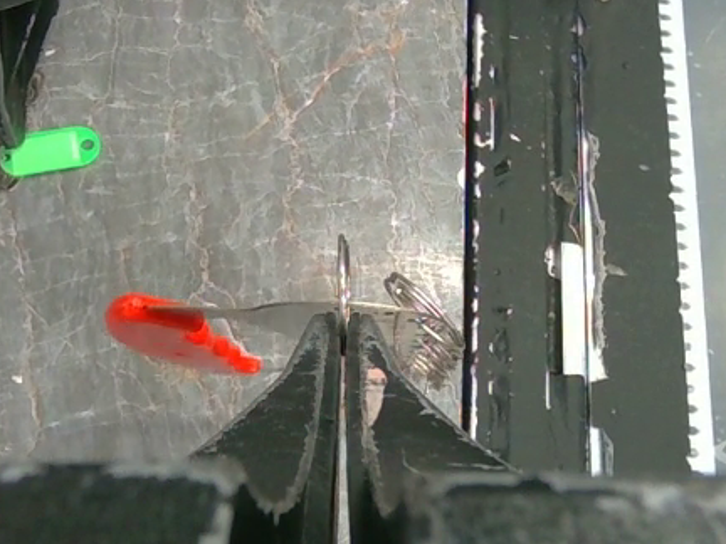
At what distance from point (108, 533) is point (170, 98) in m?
0.369

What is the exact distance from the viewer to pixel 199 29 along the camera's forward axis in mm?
385

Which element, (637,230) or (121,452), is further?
(637,230)

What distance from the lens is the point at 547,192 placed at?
0.393m

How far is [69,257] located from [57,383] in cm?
6.0

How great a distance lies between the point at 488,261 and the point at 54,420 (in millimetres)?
225

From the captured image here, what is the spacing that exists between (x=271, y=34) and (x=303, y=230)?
0.112m

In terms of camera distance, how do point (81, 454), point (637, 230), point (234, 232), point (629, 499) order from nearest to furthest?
point (629, 499), point (81, 454), point (234, 232), point (637, 230)

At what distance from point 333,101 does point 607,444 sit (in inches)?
8.83

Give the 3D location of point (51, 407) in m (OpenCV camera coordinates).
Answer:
(-0.144, 0.062, 0.336)

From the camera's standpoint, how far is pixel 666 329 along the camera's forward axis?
38.3cm

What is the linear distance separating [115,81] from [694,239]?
323 mm

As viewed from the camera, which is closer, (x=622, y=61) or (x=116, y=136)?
(x=116, y=136)

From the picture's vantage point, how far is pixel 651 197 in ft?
1.307

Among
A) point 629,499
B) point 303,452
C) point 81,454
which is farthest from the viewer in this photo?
point 81,454

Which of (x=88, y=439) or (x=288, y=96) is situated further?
(x=288, y=96)

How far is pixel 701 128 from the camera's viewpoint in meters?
0.414

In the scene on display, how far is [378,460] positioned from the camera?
7.8 cm

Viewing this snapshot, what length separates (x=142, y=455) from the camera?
0.337 m

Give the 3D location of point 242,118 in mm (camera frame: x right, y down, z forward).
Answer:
(-63, -81, 378)

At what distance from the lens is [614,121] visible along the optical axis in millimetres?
406

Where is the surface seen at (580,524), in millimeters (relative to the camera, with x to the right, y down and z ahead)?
(10, 11, 33)

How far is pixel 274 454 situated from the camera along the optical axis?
0.268 ft
